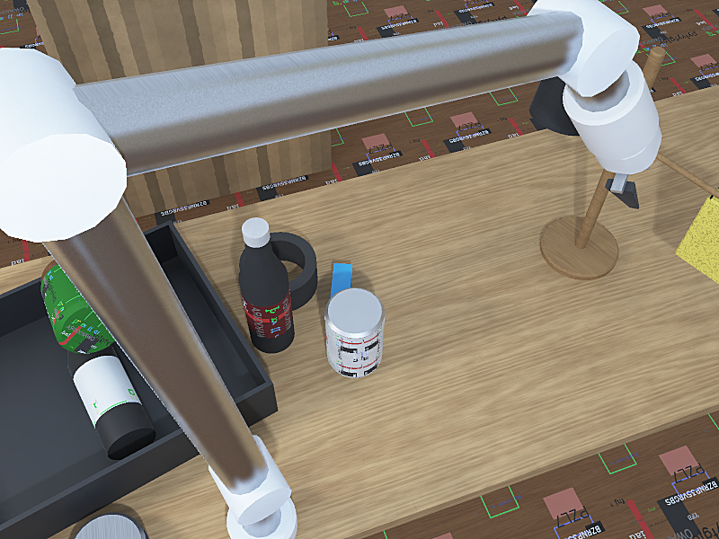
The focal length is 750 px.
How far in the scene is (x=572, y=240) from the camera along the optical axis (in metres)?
1.11

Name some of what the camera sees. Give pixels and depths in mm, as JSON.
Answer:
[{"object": "can", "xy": [354, 331], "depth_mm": 898}, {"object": "bottle", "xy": [265, 291], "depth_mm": 890}]

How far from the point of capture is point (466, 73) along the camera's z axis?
18.48 inches

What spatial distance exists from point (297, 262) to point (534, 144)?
0.46 meters

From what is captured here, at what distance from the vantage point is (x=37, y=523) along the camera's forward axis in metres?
0.82

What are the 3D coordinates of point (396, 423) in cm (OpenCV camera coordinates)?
(4.7, 19.5, 94.7)

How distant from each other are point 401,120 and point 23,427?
1901 millimetres

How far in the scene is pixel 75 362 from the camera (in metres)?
0.93

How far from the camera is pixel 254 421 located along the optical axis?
3.088 ft

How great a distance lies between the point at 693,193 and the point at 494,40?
2.708 feet

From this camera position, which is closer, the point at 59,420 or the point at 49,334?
the point at 59,420

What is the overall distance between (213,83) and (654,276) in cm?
88.3

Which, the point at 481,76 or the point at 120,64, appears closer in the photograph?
the point at 481,76

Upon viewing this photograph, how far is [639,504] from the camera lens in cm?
181.9

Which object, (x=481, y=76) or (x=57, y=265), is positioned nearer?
(x=481, y=76)

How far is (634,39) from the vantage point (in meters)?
0.55

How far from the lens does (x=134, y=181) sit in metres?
2.21

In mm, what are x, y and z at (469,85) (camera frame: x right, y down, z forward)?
(70, -118, 478)
